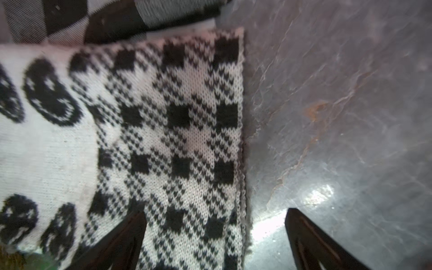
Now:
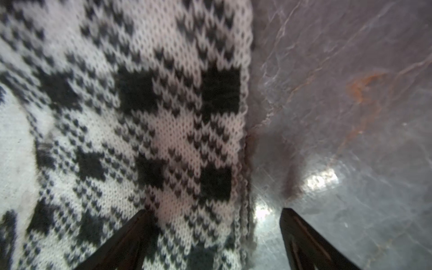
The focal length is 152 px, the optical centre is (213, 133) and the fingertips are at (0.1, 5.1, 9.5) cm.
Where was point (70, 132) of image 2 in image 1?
[130, 141]
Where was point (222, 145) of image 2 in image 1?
[228, 147]
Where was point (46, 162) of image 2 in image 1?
[106, 163]
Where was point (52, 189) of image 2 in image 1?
[107, 183]
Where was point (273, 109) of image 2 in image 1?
[260, 126]
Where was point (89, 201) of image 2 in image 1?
[135, 190]
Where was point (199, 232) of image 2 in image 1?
[213, 207]
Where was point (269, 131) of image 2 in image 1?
[258, 141]
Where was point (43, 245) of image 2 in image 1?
[100, 223]
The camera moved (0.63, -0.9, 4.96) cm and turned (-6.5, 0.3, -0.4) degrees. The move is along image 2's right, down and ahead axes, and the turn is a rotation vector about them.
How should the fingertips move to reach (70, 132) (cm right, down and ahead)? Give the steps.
Same point in image 1: (130, 141)
Lens distortion: small
Without the rotation = (130, 141) rotated by (6.5, -0.3, 0.4) degrees = (129, 123)
Parallax in x = 129 - 70 = 59 px
Pixels from centre = 129 - 213 = -84 px
Depth = (focal length · move right - pixels from centre · move ahead) / parallax = (152 · 0.63 - (-84) · 4.96) / 59 = (95.76 - (-416.64)) / 59 = 512.4 / 59 = 8.7 cm
Right of the camera = (x - centre x) · depth / focal length = (70 - 213) · 8.7 / 152 = -8.2 cm
Down from the camera = (y - centre y) · depth / focal length = (132 - 133) · 8.7 / 152 = -0.1 cm
From the fingertips = (right, down, depth) - fingertips = (-8.2, -0.1, 8.7) - (0.1, 5.1, 9.5) = (-8.3, -5.2, -0.8) cm
Would closing now pinch that exact spot? no
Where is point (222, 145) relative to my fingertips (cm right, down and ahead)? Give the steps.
Same point in image 1: (228, 147)
Lens distortion: small, but non-square pixels can throw off triangulation
Estimated depth ≈ 7.9 cm
Right of the camera = (x - centre x) · depth / focal length = (222 - 213) · 7.9 / 152 = 0.5 cm
Down from the camera = (y - centre y) · depth / focal length = (145 - 133) · 7.9 / 152 = 0.6 cm
From the fingertips = (right, down, depth) - fingertips = (0.5, 0.6, 7.9) - (0.1, 5.1, 9.5) = (0.4, -4.5, -1.6) cm
Would closing now pinch that exact spot? no
